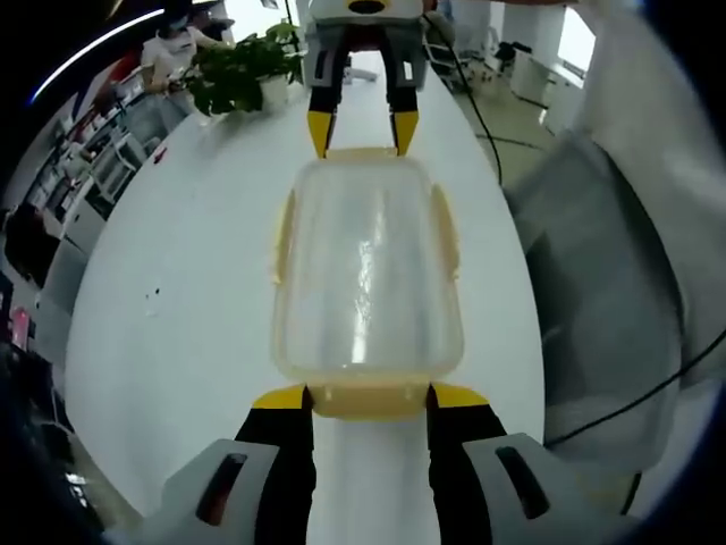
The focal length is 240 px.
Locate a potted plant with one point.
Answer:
(238, 68)

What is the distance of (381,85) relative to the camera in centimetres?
58.5

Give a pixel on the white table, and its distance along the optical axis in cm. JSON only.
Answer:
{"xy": [193, 295], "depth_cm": 29.4}

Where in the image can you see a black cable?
(638, 402)

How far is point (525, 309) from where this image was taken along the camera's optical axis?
0.258 m

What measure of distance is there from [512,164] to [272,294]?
213.6 cm

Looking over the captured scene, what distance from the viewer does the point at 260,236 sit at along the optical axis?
0.331 metres

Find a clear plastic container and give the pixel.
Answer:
[365,273]

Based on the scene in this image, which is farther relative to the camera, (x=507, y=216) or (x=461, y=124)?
(x=461, y=124)

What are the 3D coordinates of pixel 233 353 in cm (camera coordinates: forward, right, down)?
(25.4, -16.9, 9.8)

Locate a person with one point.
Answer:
[170,45]

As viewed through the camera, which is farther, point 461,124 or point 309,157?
point 461,124

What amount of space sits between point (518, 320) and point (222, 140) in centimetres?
78.0

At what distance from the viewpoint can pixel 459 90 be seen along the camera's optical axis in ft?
7.261

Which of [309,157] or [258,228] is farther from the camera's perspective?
[309,157]

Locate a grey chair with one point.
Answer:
(601, 284)

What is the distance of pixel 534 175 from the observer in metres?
0.290

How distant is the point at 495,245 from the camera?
0.989 ft

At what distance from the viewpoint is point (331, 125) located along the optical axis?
0.567 ft

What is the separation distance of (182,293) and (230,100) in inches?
21.13

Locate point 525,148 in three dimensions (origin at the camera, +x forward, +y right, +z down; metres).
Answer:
(1.768, 1.547, -1.245)

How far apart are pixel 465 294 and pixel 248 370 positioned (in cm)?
27.6

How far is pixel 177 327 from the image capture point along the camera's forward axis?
271mm
